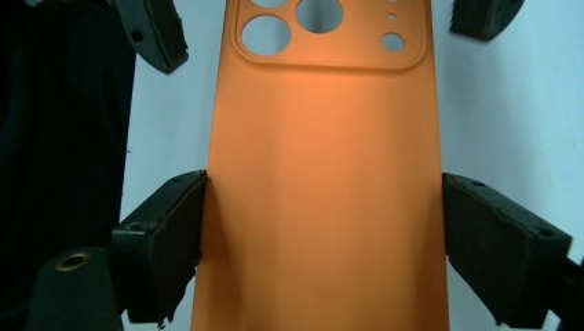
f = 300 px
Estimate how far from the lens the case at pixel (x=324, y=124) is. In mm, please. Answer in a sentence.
Measured from the camera, the case at pixel (x=324, y=124) is 86 millimetres away.
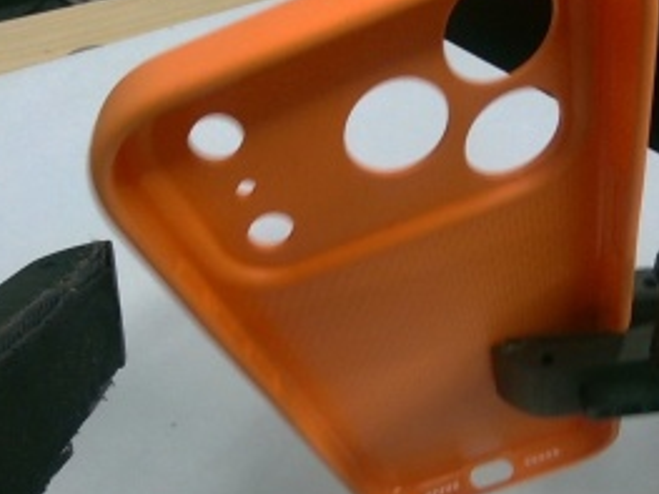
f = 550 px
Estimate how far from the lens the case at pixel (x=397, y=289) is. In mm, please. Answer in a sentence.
Measured from the camera, the case at pixel (x=397, y=289) is 110 millimetres away.
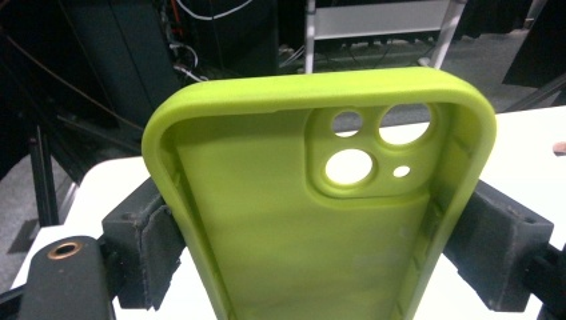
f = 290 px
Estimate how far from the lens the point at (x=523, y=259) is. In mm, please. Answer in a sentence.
Measured from the camera, the point at (x=523, y=259) is 64 millimetres away.
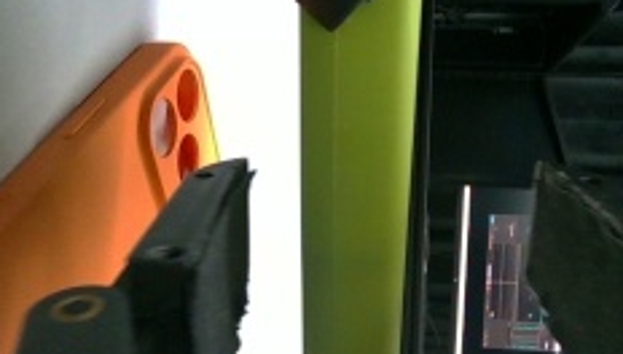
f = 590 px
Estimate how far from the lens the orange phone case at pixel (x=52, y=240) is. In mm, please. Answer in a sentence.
Measured from the camera, the orange phone case at pixel (x=52, y=240) is 124 millimetres away.
